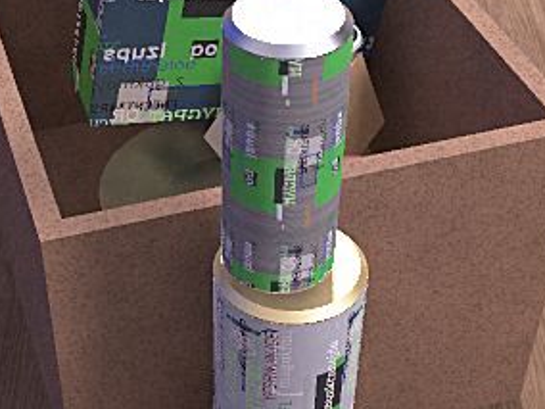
[request] By how much does the camera's distance to the spot at 31,402 exceed its distance to the can at 283,135, in mm? Roughly is fine. Digits only.
[reply] 292
[request] By how much does the camera's distance to the spot at 363,127 exceed its distance to the spot at 250,335, in mm? Roughly is fine. Digits only.
[reply] 272
[request] By how much does the camera's distance to the spot at 108,110 exceed its distance to the spot at 146,336, in mm? Roughly is fine. Digits only.
[reply] 182
